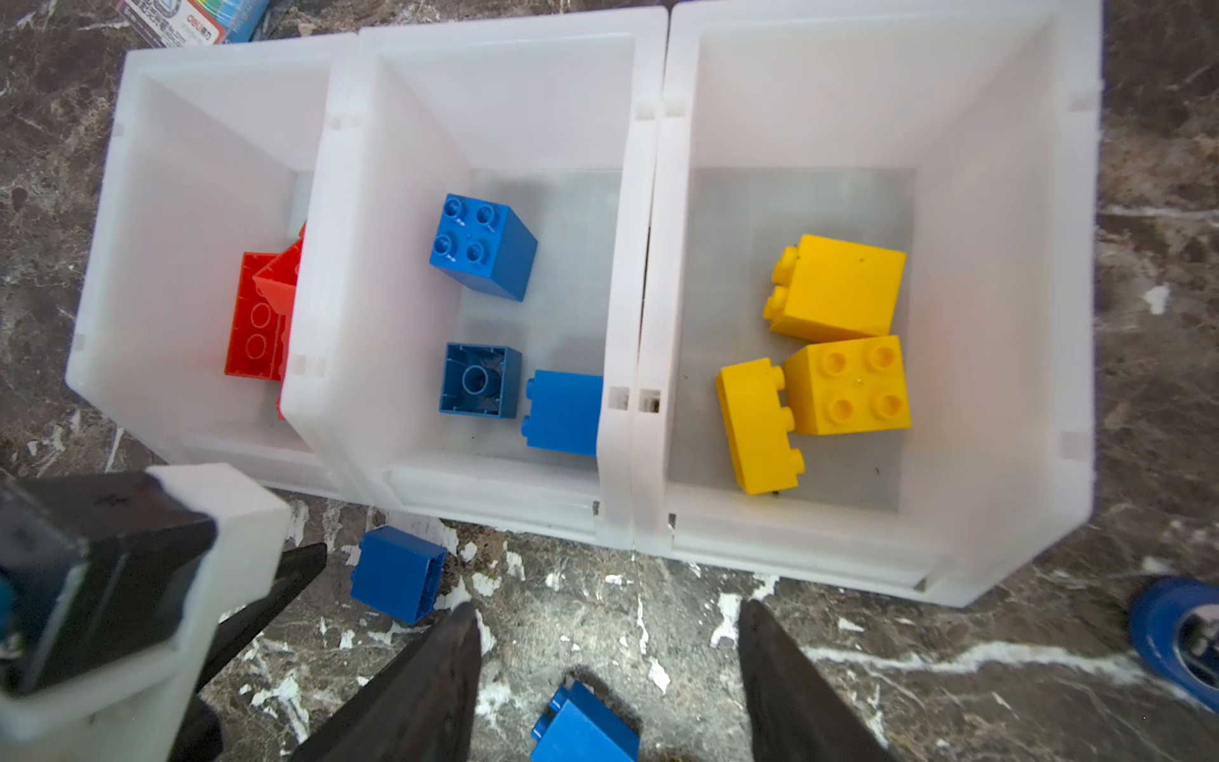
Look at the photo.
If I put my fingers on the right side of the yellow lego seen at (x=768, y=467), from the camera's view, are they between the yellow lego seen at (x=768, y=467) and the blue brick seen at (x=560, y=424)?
No.
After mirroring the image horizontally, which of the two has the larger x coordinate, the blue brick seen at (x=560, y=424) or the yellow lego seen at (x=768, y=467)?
The blue brick.
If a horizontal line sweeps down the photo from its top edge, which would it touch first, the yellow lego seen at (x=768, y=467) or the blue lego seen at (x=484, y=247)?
The blue lego.
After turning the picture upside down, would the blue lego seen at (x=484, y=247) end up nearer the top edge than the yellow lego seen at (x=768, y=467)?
No.
